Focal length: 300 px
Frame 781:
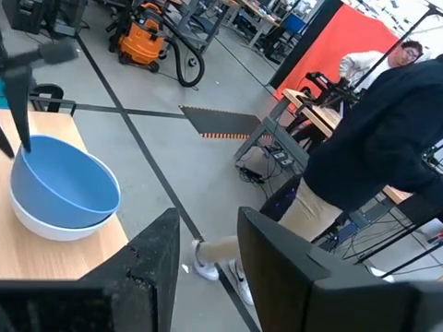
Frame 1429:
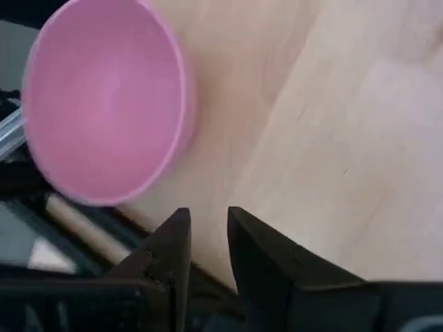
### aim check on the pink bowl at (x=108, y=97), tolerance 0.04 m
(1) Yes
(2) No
(2) No

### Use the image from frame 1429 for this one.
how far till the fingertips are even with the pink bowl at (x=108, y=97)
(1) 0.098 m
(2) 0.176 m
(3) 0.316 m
(2) 0.176 m

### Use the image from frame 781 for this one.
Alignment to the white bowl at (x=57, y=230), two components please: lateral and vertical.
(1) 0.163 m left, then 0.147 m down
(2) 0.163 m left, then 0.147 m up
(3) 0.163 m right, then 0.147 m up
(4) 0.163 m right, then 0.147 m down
(1) 0.163 m left, then 0.147 m down

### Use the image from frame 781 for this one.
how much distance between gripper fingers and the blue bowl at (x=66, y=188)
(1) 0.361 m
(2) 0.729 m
(1) 0.361 m

